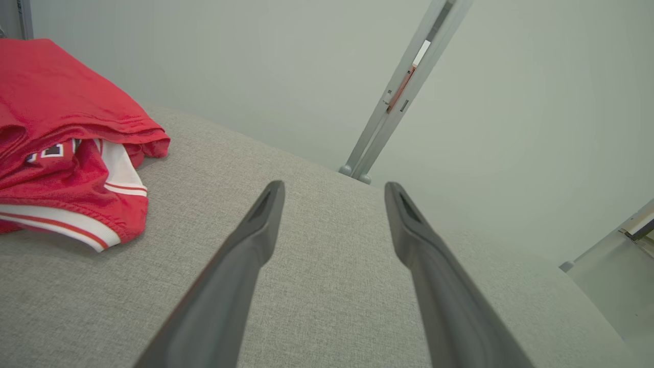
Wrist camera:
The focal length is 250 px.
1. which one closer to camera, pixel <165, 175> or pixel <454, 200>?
Pixel <165, 175>
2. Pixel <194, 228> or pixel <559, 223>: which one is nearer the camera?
Pixel <194, 228>
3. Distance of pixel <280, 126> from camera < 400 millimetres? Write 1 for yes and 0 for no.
0
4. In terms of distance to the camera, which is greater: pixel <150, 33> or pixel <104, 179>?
Pixel <150, 33>
